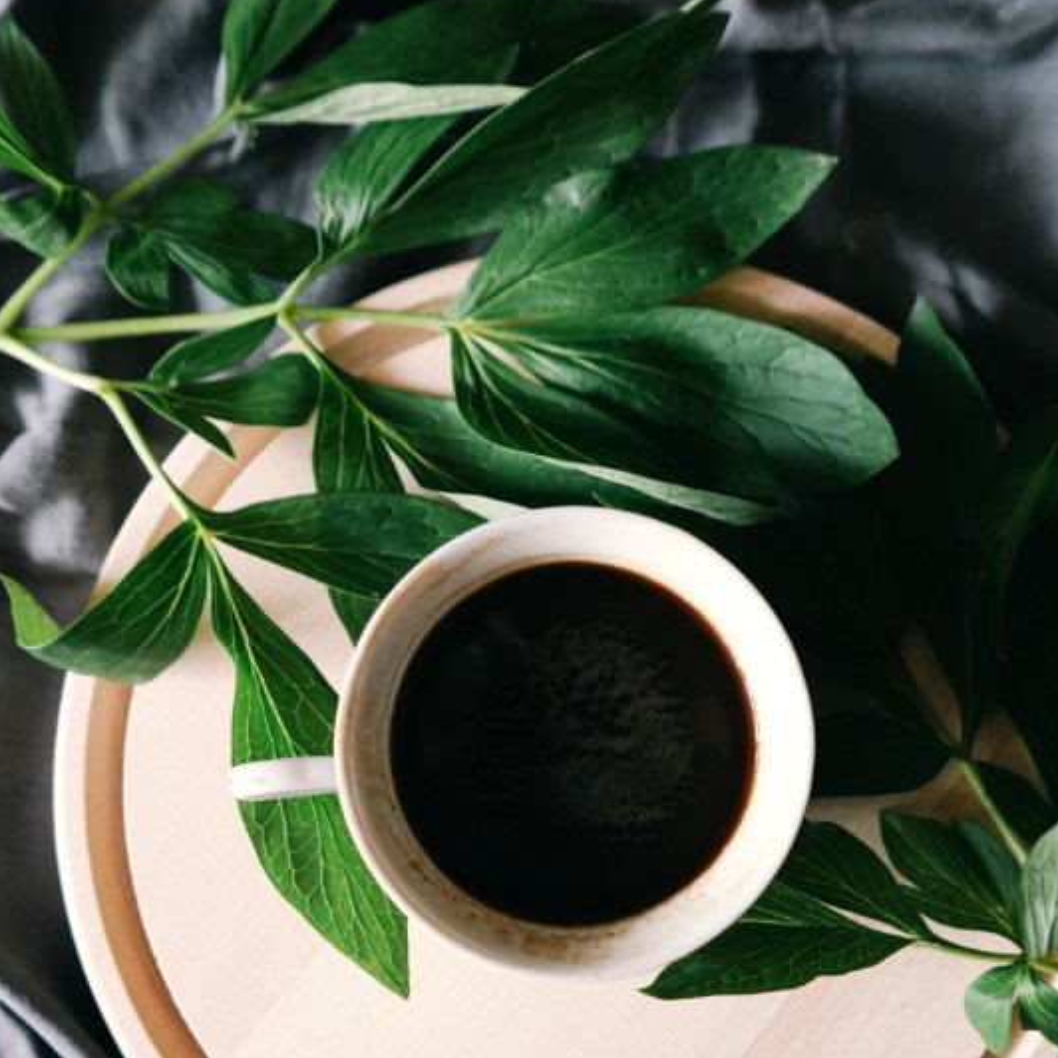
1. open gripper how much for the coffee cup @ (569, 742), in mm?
Around 91 mm, I'd say.
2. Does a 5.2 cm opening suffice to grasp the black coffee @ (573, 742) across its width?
No.
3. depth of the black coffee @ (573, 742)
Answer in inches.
Close to 18 in.
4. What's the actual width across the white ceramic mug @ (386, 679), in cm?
About 9 cm, judging by the image.
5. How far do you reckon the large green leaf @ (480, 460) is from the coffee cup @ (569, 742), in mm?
Around 58 mm, point to point.
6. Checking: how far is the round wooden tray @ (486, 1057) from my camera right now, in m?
That's 0.48 m.
